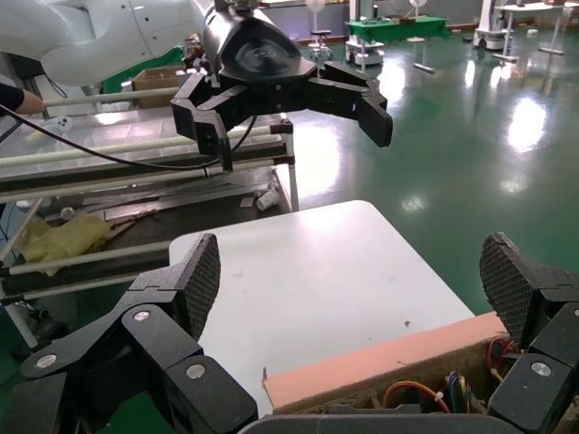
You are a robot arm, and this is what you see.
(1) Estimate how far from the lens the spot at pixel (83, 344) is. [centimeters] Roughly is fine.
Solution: 9 cm
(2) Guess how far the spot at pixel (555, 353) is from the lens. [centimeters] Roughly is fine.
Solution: 8 cm
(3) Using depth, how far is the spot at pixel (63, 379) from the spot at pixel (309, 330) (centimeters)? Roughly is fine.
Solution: 84 cm
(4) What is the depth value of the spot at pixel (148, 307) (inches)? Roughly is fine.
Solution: 4 in
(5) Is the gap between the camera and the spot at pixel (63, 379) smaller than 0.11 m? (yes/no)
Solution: yes
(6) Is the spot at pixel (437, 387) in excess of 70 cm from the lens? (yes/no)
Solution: no
